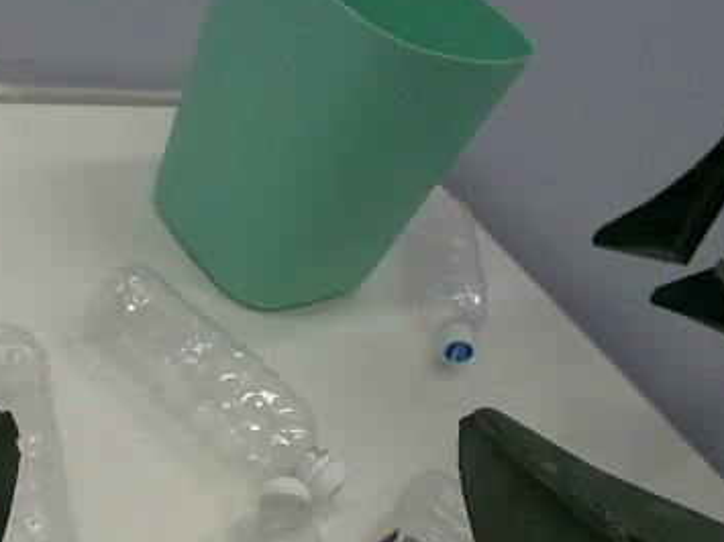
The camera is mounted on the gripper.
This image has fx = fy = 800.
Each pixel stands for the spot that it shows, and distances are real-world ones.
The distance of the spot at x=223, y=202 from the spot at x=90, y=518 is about 277 millimetres.
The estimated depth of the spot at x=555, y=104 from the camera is 977 millimetres.
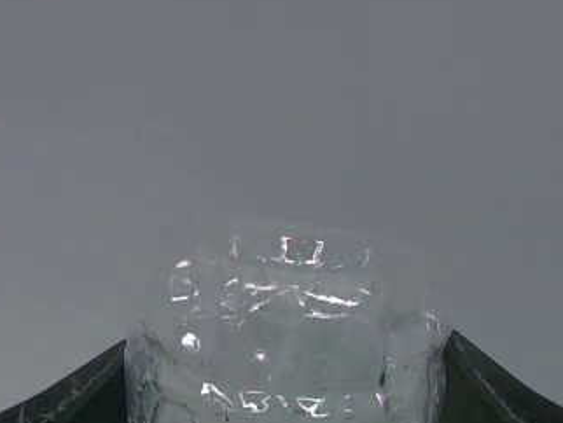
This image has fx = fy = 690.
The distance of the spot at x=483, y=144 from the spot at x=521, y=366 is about 204 millimetres.
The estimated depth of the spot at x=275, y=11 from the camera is 392 millimetres.
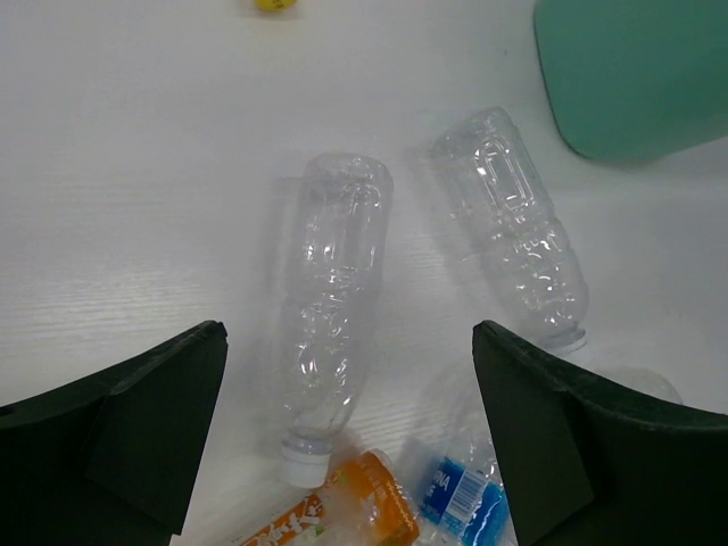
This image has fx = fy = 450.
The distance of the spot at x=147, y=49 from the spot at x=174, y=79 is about 26 millimetres.
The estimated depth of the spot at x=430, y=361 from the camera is 349 millimetres.
